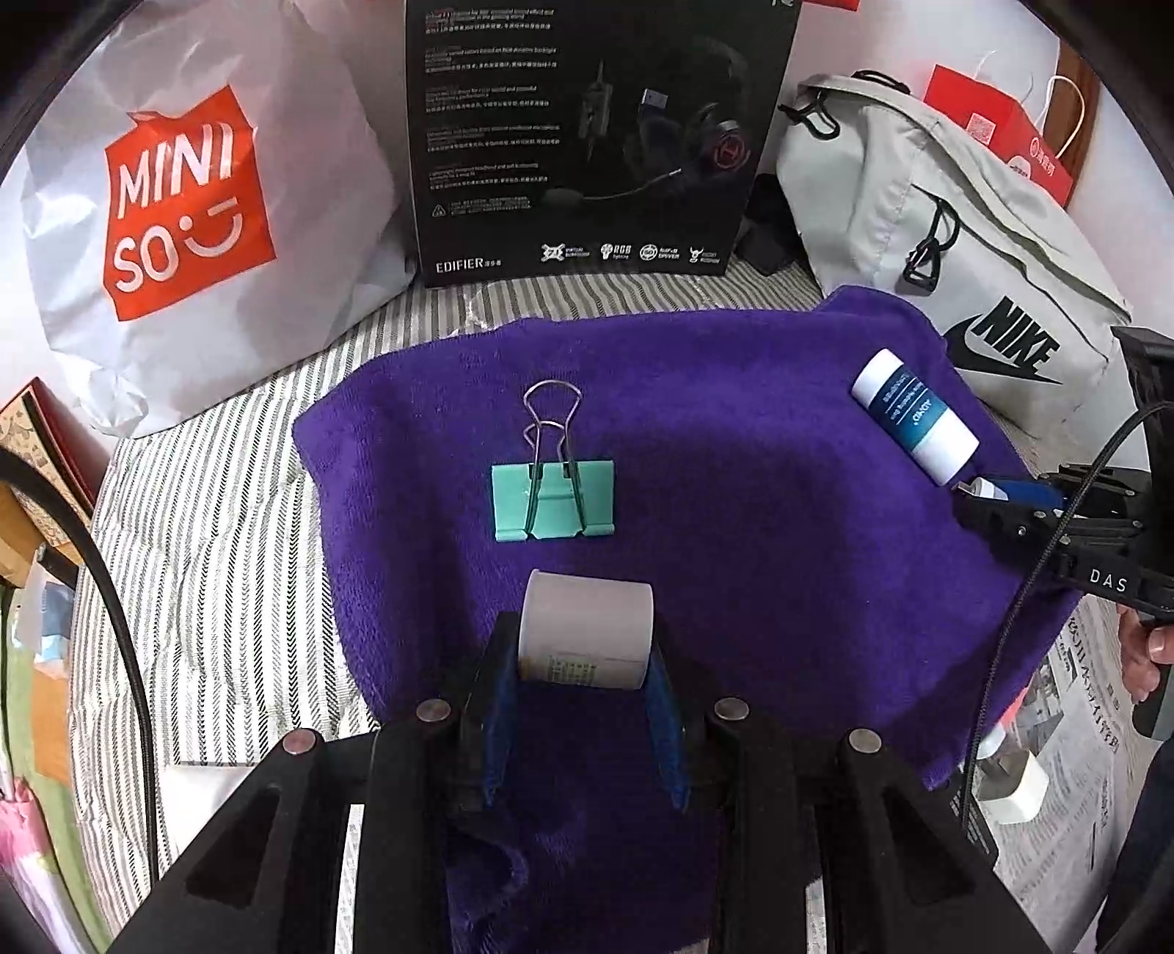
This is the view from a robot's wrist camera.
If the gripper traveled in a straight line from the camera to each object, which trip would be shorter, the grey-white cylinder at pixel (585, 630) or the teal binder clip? The grey-white cylinder
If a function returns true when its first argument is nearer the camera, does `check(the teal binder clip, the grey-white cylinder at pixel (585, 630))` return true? No
